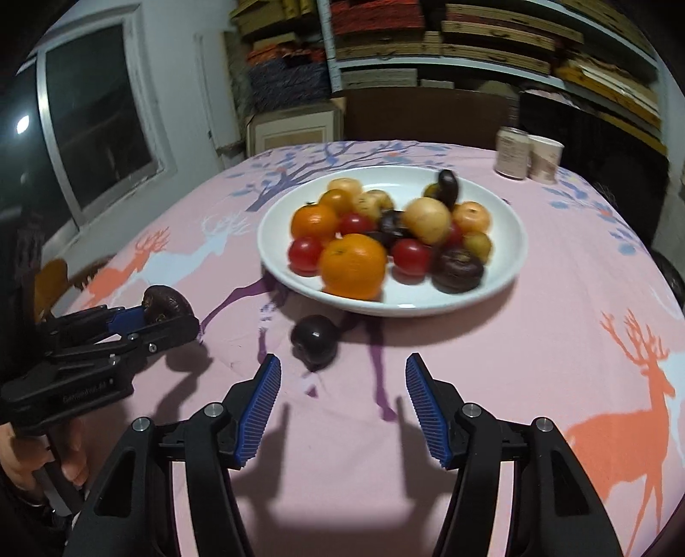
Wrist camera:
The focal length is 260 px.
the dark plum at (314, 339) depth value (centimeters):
16
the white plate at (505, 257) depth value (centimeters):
20
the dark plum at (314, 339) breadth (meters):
0.03
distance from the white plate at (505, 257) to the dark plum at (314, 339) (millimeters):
172
